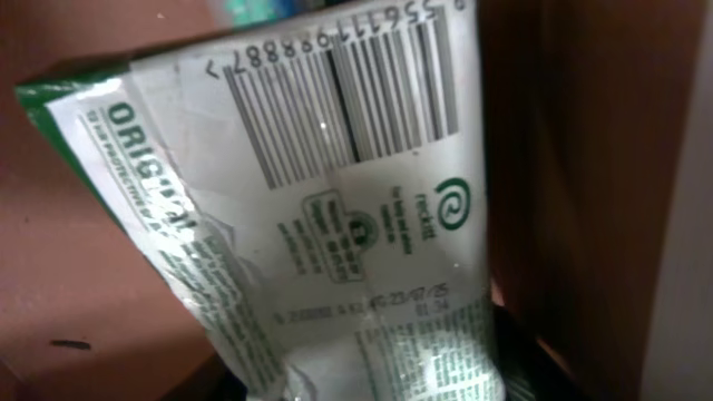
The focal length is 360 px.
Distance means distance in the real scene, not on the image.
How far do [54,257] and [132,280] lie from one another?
0.026 metres

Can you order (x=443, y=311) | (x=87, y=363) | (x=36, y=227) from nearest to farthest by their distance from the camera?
(x=443, y=311), (x=36, y=227), (x=87, y=363)

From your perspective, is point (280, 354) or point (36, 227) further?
point (36, 227)

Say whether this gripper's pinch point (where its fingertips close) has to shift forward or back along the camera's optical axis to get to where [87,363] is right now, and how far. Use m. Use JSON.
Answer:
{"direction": "forward", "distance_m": 0.050}

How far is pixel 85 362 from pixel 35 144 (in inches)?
3.61

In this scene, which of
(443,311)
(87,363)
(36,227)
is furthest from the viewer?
(87,363)

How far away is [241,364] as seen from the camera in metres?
0.062

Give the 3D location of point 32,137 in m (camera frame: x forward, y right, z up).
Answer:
(0.105, -0.094, 0.018)

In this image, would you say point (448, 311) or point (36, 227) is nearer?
point (448, 311)

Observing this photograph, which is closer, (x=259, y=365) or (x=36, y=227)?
(x=259, y=365)

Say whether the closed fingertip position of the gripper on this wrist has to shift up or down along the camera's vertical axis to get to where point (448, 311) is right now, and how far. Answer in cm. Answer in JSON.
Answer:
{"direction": "up", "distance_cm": 1.6}

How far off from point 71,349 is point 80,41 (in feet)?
0.386

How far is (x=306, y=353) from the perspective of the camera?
0.062 metres

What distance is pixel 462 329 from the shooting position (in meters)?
0.062

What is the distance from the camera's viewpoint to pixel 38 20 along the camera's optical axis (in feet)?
0.304

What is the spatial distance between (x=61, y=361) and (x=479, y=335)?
16.5cm

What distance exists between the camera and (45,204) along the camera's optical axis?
0.115 meters

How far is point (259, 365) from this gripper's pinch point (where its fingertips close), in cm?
3.6

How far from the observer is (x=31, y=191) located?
0.113 meters

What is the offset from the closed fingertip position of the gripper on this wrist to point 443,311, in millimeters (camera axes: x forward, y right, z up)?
(-35, 15, 16)

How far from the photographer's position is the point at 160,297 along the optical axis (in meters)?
0.132

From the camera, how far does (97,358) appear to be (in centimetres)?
14.4

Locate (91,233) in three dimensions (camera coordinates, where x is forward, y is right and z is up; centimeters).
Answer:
(12.0, -8.8, -1.1)

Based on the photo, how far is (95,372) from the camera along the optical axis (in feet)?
0.482

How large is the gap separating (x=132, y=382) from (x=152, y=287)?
0.053 meters

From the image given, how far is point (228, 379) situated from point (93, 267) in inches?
3.75

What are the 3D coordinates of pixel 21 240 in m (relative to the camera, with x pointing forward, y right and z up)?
(0.120, -0.111, -0.014)
